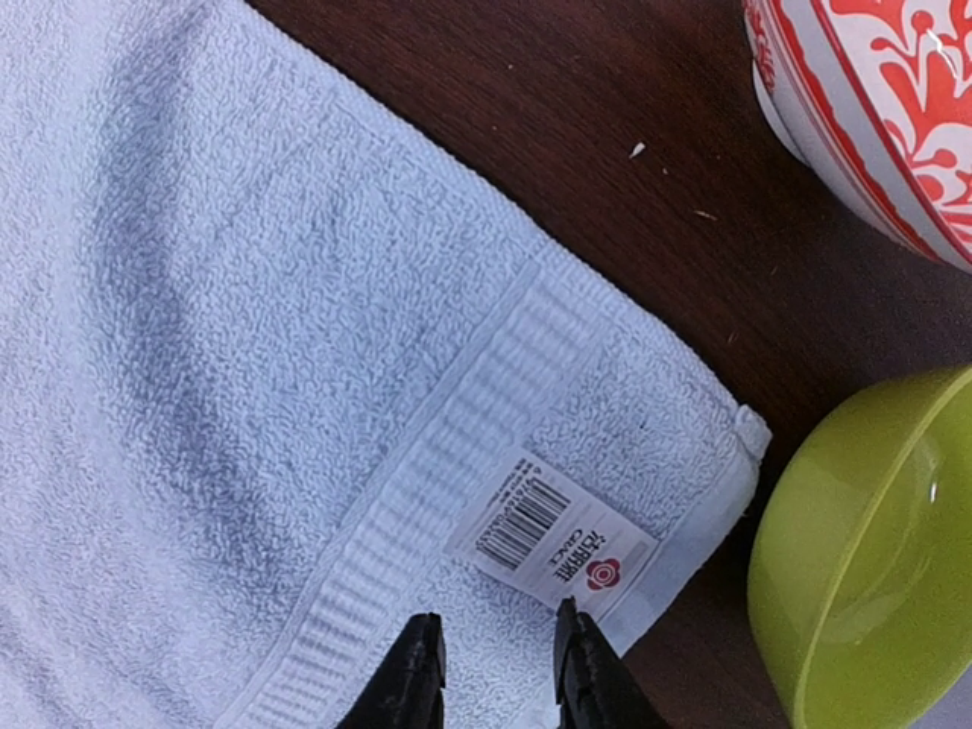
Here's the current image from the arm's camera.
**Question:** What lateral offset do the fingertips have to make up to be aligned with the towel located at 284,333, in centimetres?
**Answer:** left 4.7

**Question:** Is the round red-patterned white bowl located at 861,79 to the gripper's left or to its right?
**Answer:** right

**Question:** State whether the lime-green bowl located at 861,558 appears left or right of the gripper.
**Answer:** right

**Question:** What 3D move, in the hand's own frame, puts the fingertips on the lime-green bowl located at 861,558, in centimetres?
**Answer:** right 11.7, down 2.3 and forward 3.0

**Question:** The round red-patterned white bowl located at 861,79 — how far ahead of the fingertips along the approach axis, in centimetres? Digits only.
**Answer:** 0.8

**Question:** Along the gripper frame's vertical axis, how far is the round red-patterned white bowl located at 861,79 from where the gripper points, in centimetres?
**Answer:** up 10.4

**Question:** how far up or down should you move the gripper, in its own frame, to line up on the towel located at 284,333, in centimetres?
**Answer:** up 5.0

